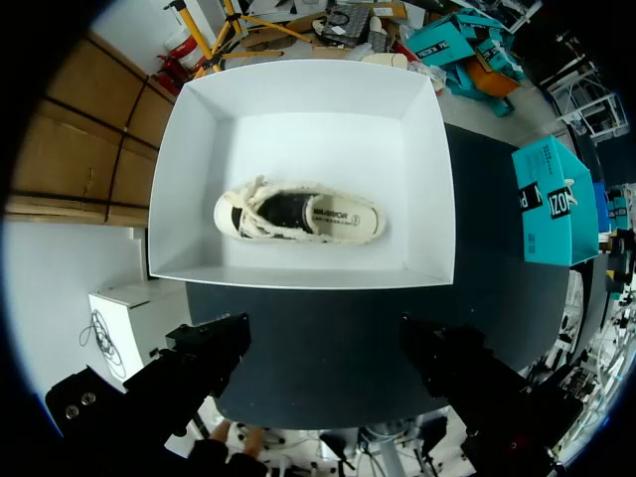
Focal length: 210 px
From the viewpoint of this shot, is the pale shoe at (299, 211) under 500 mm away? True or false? True
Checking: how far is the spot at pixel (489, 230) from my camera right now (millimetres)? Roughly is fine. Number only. 352
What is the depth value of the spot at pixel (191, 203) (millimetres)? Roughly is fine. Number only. 294
